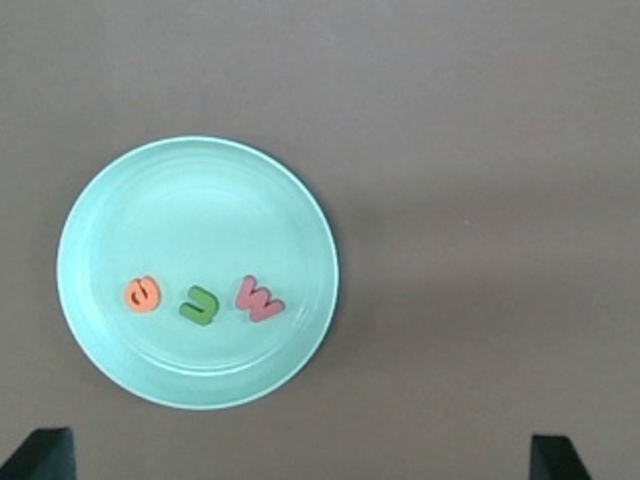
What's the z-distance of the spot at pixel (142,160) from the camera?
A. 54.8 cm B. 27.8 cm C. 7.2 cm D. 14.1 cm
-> A
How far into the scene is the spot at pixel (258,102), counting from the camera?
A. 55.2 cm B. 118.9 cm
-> A
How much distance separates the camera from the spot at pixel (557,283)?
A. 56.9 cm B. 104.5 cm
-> A
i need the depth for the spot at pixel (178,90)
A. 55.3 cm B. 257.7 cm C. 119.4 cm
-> A
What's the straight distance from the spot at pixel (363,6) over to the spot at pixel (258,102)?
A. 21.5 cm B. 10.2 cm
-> B
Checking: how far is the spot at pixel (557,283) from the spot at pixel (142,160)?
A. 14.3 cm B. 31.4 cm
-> B
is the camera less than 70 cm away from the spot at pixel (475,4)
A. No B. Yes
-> B
